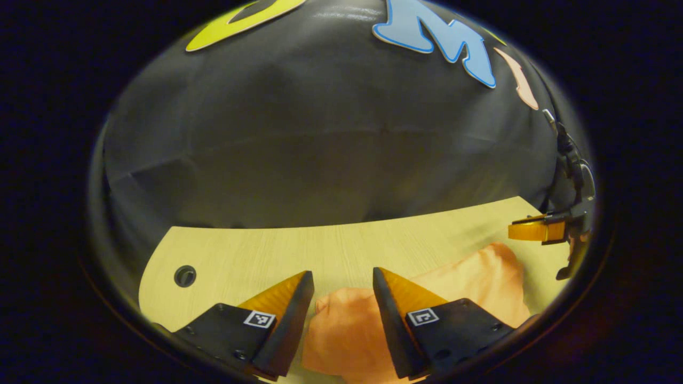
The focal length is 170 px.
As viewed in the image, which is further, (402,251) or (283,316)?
(402,251)

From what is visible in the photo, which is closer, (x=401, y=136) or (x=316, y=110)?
(x=316, y=110)

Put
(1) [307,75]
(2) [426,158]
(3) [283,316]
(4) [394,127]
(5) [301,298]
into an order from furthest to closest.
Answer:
(2) [426,158] → (4) [394,127] → (1) [307,75] → (5) [301,298] → (3) [283,316]

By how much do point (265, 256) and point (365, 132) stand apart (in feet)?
0.84

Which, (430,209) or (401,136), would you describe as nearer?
(401,136)

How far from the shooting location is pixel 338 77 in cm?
17.4

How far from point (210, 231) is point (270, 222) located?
0.14 meters

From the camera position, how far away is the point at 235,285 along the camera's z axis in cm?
17.3

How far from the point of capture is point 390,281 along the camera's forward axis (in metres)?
0.12

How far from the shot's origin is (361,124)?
21.8 cm

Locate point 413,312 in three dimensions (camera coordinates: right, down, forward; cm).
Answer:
(3.9, 7.2, 6.6)

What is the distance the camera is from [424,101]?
0.20 meters

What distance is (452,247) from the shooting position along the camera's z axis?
0.24m

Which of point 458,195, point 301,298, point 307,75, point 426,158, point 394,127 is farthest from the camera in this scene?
point 458,195

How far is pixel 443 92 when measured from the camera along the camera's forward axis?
7.68 inches

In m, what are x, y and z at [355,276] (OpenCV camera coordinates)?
(0.019, 0.123, 0.207)

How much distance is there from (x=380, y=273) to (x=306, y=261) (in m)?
0.13

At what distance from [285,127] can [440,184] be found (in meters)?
0.30

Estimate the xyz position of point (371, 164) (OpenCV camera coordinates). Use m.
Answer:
(0.045, -0.055, 0.253)

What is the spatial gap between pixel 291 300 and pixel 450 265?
23.9 centimetres

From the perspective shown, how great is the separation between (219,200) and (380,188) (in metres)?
0.28

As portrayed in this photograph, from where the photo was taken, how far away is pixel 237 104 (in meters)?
0.17

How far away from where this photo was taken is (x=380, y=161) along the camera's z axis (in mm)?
253
